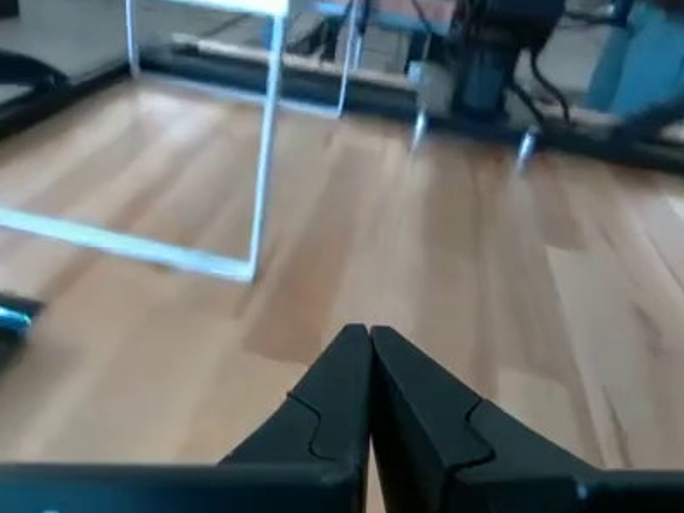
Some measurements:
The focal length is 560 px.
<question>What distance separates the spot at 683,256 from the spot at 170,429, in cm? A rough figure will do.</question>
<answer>Around 38 centimetres, point to point.</answer>
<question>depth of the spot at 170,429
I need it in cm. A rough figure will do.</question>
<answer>22 centimetres or so.</answer>
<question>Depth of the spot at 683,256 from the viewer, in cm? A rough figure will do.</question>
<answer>About 42 centimetres from the camera.</answer>
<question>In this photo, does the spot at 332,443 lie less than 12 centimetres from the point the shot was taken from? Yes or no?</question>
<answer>yes</answer>
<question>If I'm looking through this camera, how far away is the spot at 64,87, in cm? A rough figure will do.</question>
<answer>It's 48 centimetres away.</answer>
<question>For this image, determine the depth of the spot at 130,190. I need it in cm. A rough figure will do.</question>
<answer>It's about 38 centimetres away.</answer>
